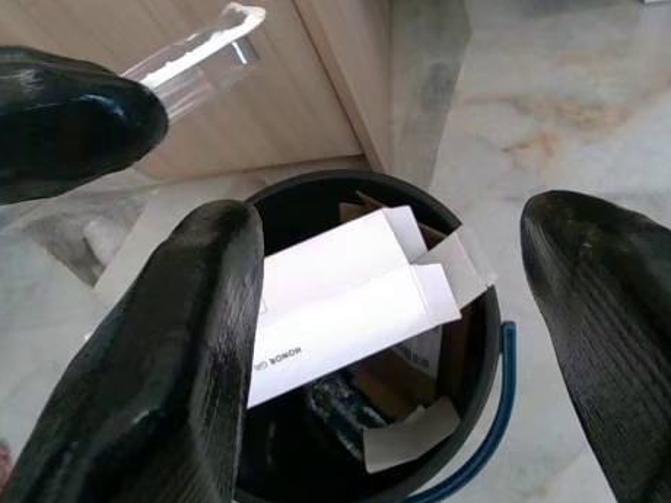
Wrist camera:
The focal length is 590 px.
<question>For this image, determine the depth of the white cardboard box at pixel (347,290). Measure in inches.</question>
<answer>19.8in</answer>
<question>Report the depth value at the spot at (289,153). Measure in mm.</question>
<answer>777mm</answer>
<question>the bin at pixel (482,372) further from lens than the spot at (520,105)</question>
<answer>no</answer>
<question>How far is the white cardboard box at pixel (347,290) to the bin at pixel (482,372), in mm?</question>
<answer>129mm</answer>
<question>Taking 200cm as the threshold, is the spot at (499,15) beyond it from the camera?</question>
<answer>no</answer>
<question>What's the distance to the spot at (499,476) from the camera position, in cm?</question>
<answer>66.2cm</answer>
